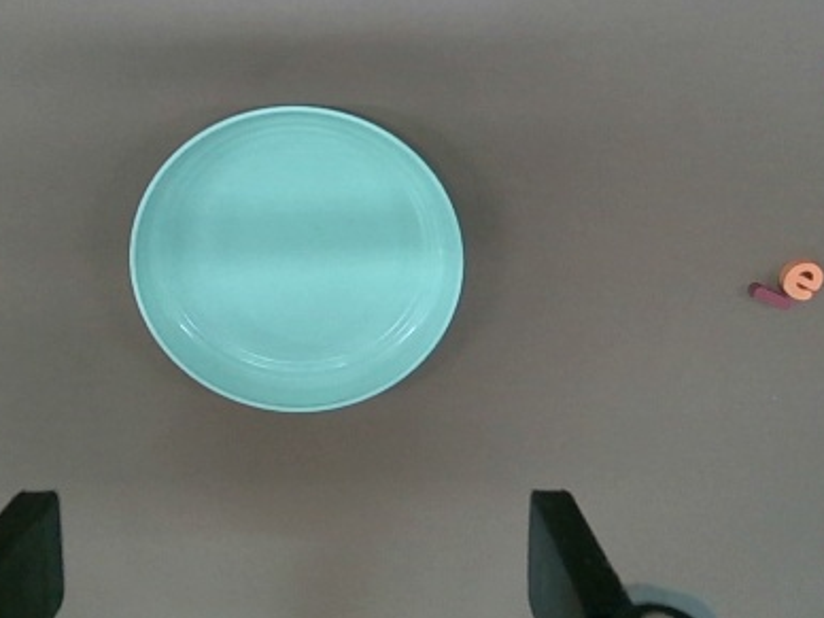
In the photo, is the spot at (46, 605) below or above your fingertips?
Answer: below
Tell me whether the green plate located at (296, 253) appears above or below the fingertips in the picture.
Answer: above
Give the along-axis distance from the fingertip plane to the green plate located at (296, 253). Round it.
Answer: 34 cm
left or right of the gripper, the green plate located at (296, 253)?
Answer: left
